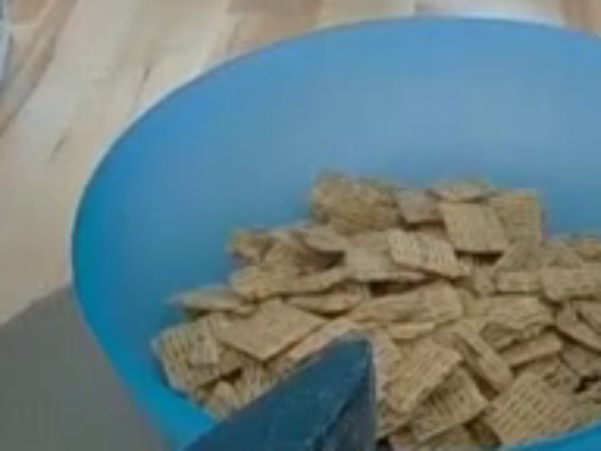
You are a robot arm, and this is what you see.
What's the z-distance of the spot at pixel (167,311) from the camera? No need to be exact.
~282 millimeters
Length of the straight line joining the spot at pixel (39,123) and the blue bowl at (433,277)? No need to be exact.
~207 millimeters
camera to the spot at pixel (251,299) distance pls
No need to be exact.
~282 millimeters
